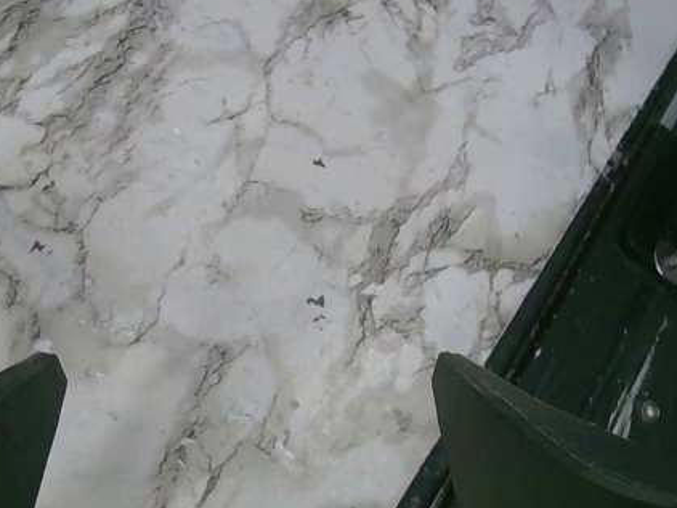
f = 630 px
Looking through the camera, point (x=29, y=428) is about 12 cm away.
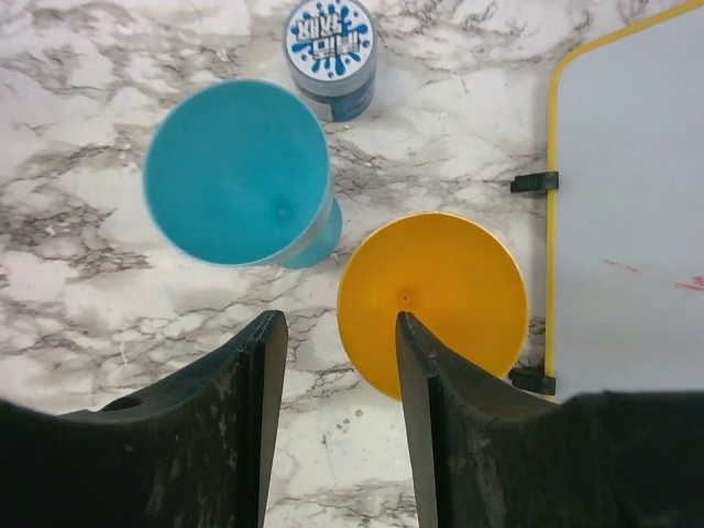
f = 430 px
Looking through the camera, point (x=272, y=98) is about 20 cm away.
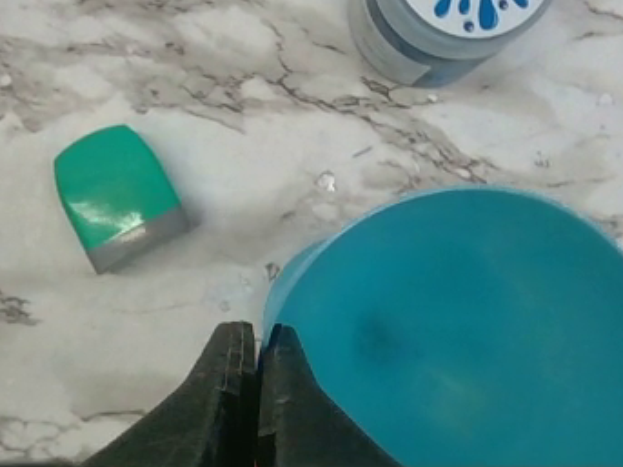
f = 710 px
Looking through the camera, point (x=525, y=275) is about 17 cm away.
